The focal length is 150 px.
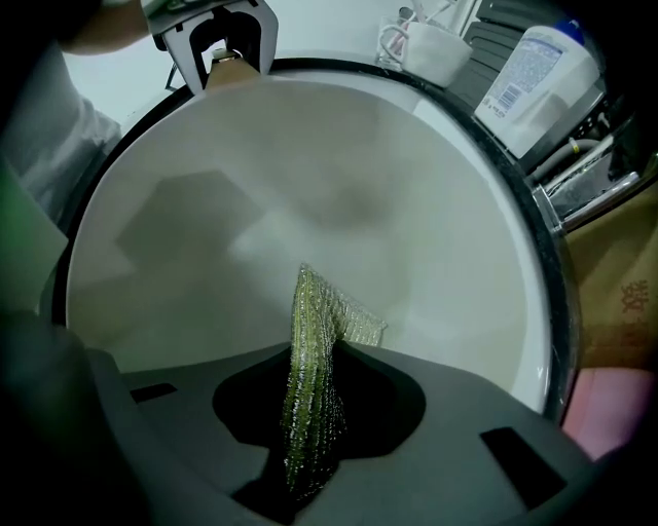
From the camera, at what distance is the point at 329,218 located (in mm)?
146

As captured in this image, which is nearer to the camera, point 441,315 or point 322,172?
point 441,315

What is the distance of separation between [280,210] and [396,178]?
0.118 m

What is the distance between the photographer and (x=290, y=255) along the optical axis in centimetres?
13.4

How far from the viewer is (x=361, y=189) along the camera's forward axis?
14.7cm

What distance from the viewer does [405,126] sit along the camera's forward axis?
0.335ft

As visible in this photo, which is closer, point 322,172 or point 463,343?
point 463,343

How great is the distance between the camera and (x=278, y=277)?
12.7cm

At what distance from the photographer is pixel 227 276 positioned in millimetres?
121

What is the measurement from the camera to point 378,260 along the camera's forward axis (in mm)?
134

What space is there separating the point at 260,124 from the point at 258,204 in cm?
7.2

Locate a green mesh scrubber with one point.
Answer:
(315,349)

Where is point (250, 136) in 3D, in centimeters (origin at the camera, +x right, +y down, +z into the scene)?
(-6.5, -10.9, 10.3)

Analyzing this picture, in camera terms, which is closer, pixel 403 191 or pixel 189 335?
pixel 189 335

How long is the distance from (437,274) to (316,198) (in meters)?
0.132

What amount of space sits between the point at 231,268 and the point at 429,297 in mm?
169

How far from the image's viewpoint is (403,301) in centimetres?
11.9

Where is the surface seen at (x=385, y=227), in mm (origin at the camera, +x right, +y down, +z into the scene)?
(56, -34, 141)
